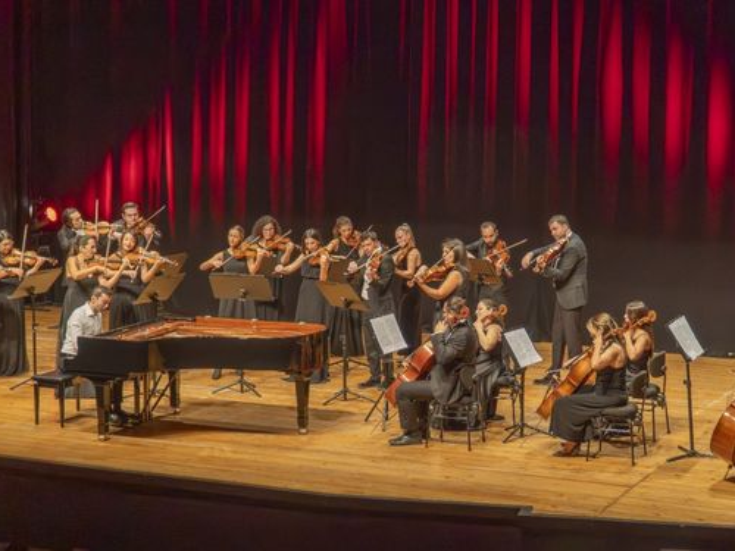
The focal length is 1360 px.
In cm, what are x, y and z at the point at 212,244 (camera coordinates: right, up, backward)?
(-203, 40, -1782)

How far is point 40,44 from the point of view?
18.9 meters

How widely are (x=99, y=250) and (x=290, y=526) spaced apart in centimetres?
975

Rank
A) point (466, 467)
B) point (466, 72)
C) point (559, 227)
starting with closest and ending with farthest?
point (466, 467)
point (559, 227)
point (466, 72)

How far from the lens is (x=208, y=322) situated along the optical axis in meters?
11.7

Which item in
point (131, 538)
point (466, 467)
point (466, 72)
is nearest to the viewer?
point (131, 538)

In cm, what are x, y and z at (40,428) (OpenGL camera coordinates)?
(-280, -131, -1167)

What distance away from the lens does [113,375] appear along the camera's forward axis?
35.3 feet

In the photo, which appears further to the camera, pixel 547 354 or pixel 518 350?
pixel 547 354

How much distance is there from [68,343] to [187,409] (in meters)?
1.26

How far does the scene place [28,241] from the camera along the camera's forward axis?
18.8 meters

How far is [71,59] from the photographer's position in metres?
18.7

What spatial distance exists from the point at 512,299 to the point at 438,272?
3525mm

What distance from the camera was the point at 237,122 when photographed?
17490mm

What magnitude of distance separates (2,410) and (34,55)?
7.92 meters

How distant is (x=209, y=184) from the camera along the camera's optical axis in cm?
1779

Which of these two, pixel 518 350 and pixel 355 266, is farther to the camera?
pixel 355 266

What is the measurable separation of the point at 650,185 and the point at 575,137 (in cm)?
102

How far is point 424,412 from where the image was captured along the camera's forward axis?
36.1 feet

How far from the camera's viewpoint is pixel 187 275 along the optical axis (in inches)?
704

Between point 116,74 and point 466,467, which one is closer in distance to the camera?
point 466,467

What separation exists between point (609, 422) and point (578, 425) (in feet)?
1.46

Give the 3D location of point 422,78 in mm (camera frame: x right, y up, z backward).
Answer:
(657, 2346, -16181)
